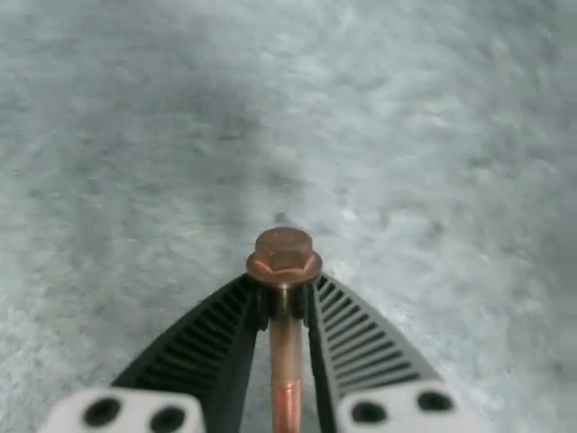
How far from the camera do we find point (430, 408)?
0.077 m

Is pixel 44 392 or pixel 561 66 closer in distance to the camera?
pixel 561 66

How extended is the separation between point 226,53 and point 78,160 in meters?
0.082

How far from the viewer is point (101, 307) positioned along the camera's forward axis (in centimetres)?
18.6

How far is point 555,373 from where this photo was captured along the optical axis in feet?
0.558

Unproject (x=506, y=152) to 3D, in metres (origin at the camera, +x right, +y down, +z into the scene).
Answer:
(0.091, -0.027, 0.170)

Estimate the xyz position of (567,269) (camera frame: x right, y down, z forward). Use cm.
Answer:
(11.6, 2.2, 16.9)

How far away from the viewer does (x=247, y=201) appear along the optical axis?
0.589 feet

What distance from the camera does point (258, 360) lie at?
18.3 cm

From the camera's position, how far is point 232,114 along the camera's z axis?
17.9 cm

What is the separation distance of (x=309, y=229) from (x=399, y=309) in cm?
5.2

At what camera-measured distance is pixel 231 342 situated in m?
0.098

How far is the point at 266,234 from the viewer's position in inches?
4.93

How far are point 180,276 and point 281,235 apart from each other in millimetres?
77

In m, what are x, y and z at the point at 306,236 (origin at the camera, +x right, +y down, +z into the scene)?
(0.005, 0.006, 0.123)

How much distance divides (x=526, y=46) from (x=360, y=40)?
68 mm

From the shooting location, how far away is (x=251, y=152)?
0.587 feet

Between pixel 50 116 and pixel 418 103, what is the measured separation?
0.164 meters

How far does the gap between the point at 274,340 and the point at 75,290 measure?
0.111m
